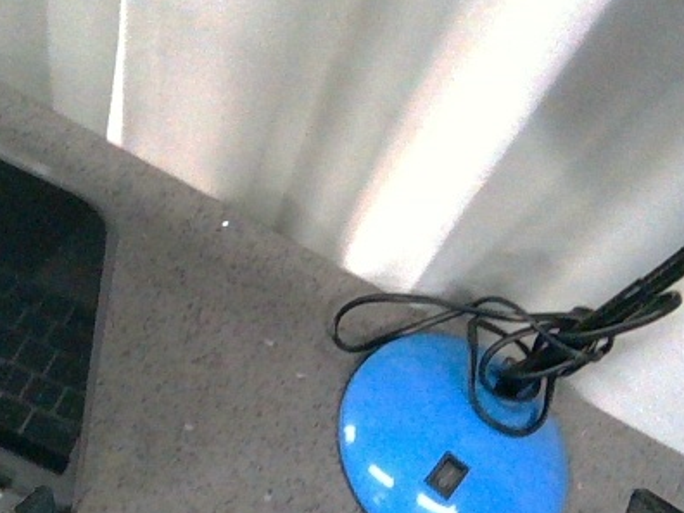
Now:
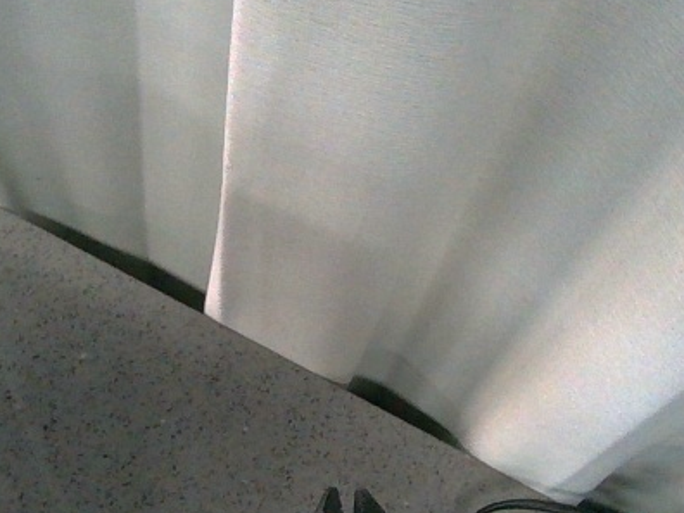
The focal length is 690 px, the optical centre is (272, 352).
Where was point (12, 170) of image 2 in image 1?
out of view
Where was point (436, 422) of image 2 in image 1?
[316, 252]
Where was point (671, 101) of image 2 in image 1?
out of view
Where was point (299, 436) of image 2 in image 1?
[193, 243]
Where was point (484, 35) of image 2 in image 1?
out of view
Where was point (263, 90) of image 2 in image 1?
out of view
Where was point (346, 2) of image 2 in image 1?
out of view
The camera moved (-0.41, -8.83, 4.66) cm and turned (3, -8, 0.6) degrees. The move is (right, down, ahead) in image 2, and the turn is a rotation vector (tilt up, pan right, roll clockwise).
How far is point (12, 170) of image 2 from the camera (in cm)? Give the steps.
In image 1: out of view, so can't triangulate
Depth ≈ 41.7 cm
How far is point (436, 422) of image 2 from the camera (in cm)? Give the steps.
In image 1: (316, 252)
Lens distortion: small
Without the rotation = (316, 252) rotated by (-3, 8, -0.6) degrees = (413, 286)
Parallax in y = 286 - 422 = -136 px
Pixels from centre = 286 - 352 = -66 px
Depth = (focal length * move down - pixels from centre * move ahead) / parallax = (690 * (-8.83) - (-66) * 4.66) / (-136) = (-6092.7 - (-307.56)) / (-136) = -5785.14 / (-136) = 42.5 cm
